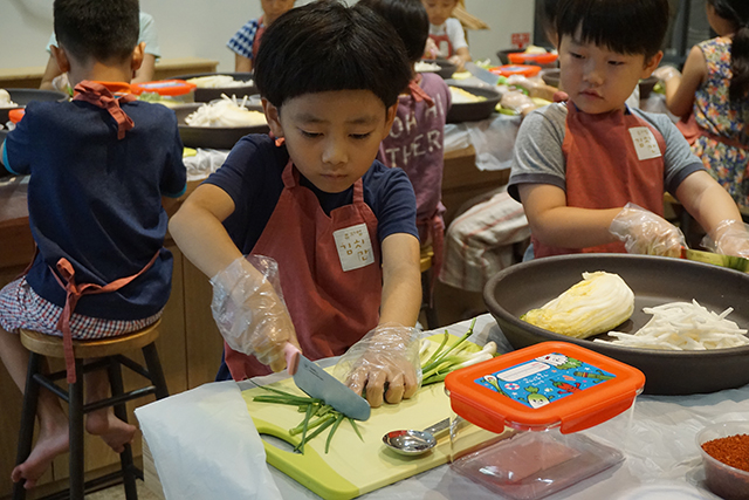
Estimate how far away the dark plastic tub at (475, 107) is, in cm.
328.3
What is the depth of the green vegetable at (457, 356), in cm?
127.3
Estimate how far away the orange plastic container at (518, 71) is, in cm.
435.9
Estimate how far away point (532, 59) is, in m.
4.863
